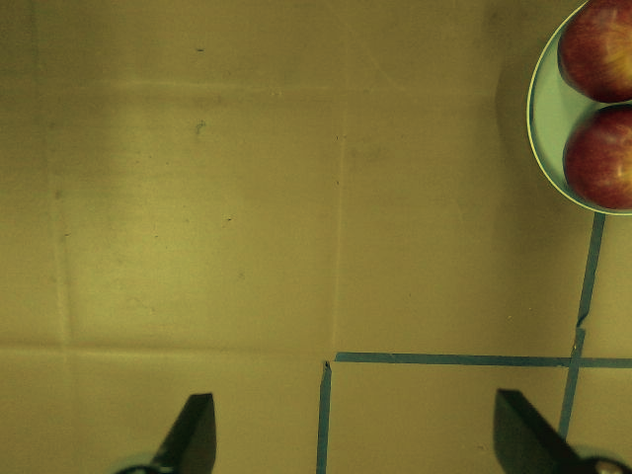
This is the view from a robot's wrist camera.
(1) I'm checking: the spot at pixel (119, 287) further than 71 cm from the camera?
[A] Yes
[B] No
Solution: B
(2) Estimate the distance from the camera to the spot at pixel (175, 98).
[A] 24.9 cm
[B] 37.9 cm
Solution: B
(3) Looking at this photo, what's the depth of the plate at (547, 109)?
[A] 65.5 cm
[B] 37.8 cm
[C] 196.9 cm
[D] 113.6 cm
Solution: B
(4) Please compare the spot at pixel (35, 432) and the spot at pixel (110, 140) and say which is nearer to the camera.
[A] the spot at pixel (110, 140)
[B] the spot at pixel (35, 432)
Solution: A
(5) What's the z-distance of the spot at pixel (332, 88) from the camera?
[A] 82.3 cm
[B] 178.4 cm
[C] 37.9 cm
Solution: C
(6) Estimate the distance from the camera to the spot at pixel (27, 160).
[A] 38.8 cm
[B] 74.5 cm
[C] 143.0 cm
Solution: A
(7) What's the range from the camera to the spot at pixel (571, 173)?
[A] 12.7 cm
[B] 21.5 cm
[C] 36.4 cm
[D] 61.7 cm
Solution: C
